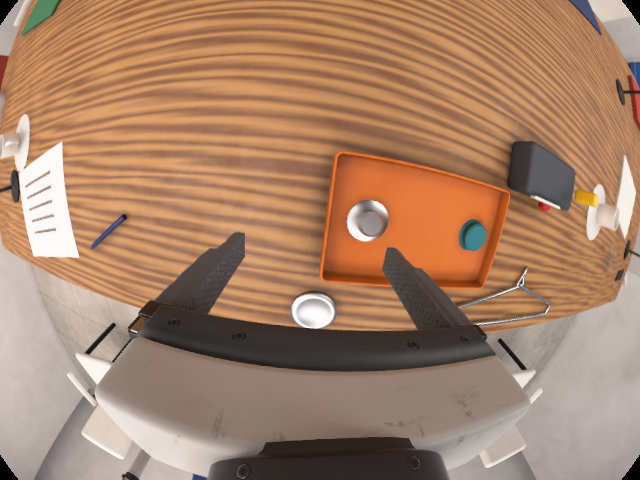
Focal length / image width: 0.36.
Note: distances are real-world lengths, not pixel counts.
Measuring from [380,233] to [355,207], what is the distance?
53mm

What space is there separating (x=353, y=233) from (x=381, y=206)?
55 mm

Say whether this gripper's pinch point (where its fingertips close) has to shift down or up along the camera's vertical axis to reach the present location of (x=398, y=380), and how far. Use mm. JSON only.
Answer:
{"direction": "down", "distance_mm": 28}

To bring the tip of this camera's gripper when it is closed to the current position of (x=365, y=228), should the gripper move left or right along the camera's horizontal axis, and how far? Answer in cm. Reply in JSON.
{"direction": "right", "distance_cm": 6.4}

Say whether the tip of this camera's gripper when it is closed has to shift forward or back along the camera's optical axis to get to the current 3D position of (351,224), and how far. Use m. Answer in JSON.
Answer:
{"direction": "forward", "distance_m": 0.112}

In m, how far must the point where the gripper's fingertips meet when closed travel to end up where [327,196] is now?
0.130

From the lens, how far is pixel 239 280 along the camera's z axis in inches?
13.92

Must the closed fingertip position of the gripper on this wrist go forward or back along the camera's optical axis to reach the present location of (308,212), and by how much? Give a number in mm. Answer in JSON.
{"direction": "forward", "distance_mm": 114}

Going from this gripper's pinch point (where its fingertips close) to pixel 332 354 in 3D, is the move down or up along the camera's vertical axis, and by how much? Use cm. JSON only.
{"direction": "down", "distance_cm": 2.4}

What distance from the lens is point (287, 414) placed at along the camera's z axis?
0.139 ft

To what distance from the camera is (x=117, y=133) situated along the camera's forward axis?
26.2cm

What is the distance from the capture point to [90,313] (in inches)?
51.67

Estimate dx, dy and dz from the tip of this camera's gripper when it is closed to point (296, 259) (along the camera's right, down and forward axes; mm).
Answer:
(-31, 18, 136)

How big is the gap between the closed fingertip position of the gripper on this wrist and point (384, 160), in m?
0.155

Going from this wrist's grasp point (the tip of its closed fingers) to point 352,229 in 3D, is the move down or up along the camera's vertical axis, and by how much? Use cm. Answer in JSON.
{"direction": "up", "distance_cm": 2.6}

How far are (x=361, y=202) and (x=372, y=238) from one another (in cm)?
5.5

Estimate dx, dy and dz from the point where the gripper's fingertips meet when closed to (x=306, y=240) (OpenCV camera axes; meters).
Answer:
(-0.016, -0.010, 0.127)

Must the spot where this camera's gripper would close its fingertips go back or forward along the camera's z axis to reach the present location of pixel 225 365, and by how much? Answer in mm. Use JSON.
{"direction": "back", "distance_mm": 155}

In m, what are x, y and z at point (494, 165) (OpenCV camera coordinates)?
(0.296, -0.126, 0.302)

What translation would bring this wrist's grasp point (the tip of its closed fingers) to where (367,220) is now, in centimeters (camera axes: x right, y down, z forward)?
(6.6, -3.6, 8.9)
